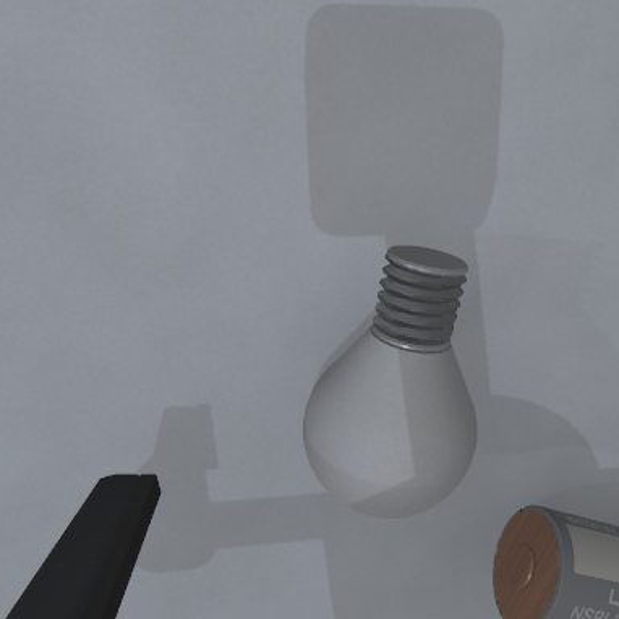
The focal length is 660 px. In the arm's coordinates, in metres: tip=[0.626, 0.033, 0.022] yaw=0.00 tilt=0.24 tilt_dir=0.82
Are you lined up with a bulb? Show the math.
Bulb: at (397, 397)
Going straight down, the gripper lands at: (453, 444)
Gap right in the image ≈ -0.008 m
Gap up in the image ≈ 0.008 m
Image right, in the arm's axes = (cos(yaw), sin(yaw)) = (cos(0.00), sin(0.00)) = (1.000, 0.000)
Image up, in the arm's axes = (-sin(yaw), cos(yaw)) = (0.000, 1.000)
Move = gap right × image right + gap up × image up = -0.008 × (1.000, 0.000) + 0.008 × (0.000, 1.000) = (-0.008, 0.008) m
New position = tip + move = (0.626, 0.033) + (-0.008, 0.008) = (0.618, 0.041) m
Length of the move = √((-0.008)² + 0.008²) = 0.011 m
Lined up (within 0.02 m)? 0.011 < 0.02, so yes
